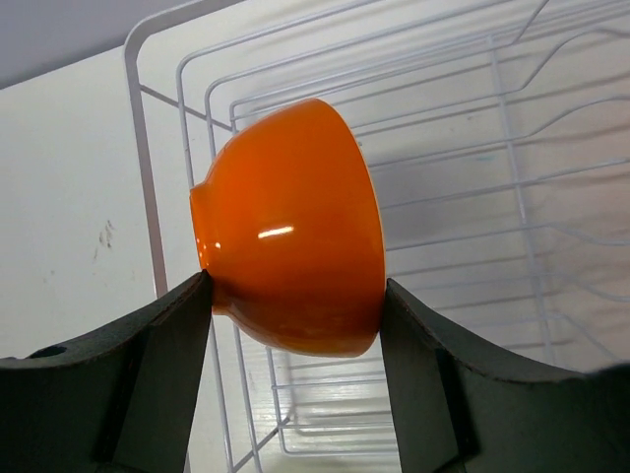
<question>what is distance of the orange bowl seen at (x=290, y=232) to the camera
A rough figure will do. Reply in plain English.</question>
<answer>That's 124 mm.</answer>
